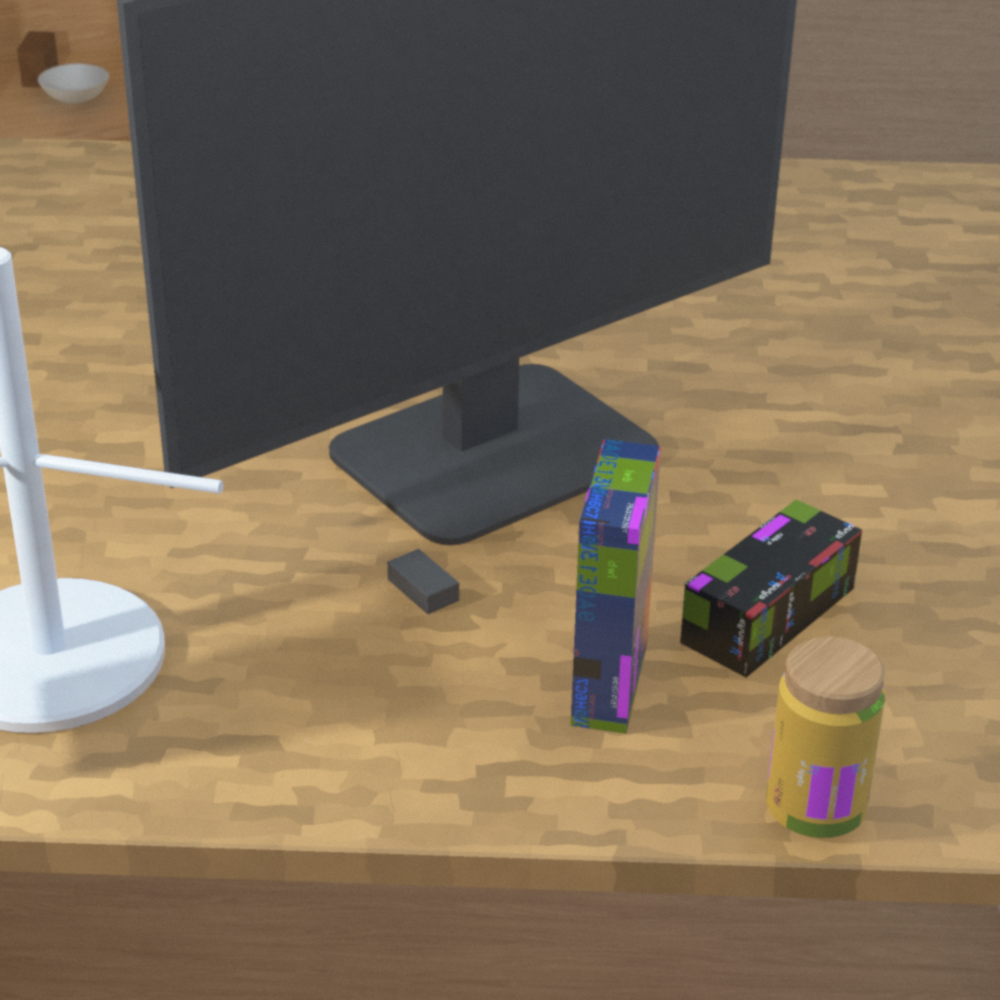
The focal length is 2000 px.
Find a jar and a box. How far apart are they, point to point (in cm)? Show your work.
Jar: pixel (825, 737), depth: about 116.5 cm
Box: pixel (614, 585), depth: about 122.8 cm
Difference across the image: about 14.7 cm
Depth difference = 122.8 - 116.5 = 6.3 cm
Total distance = sqrt(difference across the image^2 + depth difference^2) = sqrt(14.7^2 + 6.3^2) = 16.0 cm
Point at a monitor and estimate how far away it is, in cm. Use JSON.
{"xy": [435, 223], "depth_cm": 140.5}
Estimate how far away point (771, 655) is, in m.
1.358
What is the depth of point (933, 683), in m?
1.340
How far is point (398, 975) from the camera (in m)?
2.047
